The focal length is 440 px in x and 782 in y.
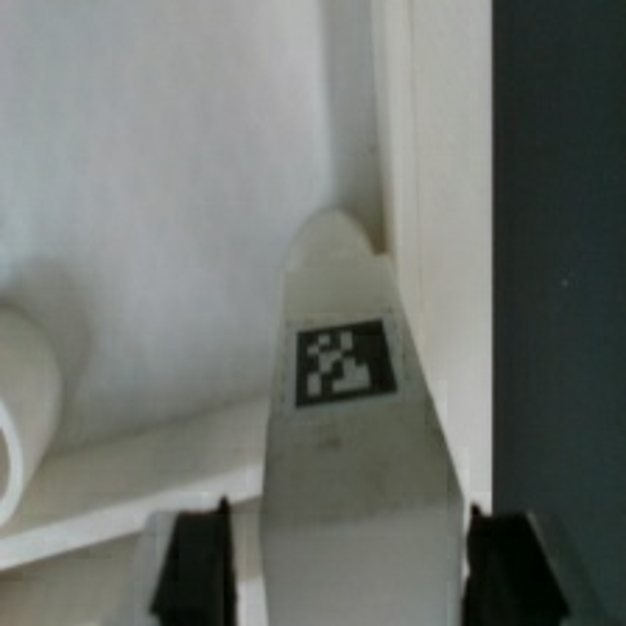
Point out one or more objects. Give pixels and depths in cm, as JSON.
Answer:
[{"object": "leg", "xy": [342, 364], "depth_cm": 9.4}]

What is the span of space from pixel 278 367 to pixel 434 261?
0.057 meters

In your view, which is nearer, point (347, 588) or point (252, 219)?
point (347, 588)

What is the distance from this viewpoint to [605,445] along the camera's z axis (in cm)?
18.2

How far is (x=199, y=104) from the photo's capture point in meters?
0.145

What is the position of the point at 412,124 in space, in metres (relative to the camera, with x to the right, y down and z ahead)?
(0.026, -0.028, 0.121)

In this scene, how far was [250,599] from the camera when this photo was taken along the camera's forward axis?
15.8cm

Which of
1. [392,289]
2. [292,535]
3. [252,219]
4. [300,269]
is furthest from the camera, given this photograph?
[252,219]

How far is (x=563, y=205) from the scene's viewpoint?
159mm

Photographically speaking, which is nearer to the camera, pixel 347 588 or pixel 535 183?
pixel 347 588

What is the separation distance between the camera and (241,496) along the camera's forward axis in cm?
14.7

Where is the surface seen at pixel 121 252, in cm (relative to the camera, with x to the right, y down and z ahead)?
(-6.8, -1.1, 15.5)

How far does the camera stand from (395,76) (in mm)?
118

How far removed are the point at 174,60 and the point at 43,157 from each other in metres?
0.048

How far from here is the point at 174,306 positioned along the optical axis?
0.160 metres

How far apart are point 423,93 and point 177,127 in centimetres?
8.0

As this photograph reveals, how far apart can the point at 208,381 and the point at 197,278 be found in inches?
0.92

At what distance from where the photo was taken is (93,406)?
166 millimetres
